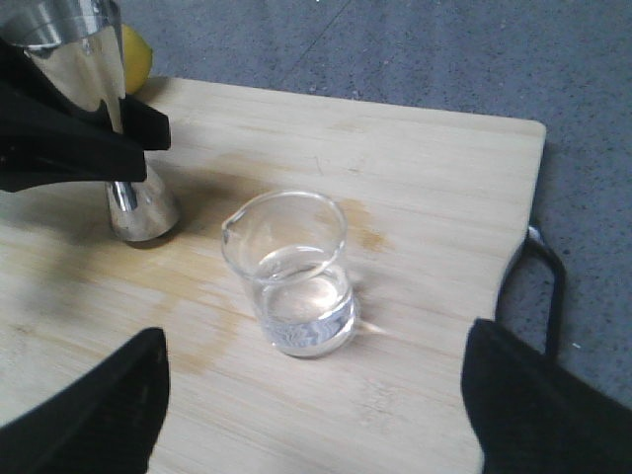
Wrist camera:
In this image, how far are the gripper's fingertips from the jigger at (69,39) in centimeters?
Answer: 17.3 cm
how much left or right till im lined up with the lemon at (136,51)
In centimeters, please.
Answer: 13.6 cm left
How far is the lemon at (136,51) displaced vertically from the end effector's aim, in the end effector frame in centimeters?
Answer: 6.5 cm up
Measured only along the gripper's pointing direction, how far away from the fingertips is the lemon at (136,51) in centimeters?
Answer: 29.7 cm
